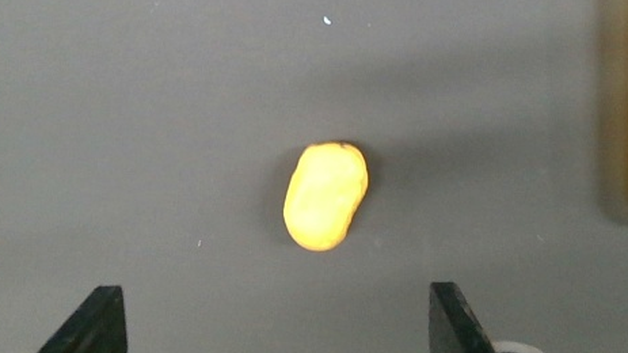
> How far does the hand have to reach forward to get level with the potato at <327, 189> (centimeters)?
~25.8 cm
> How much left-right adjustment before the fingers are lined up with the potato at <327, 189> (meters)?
right 0.022 m
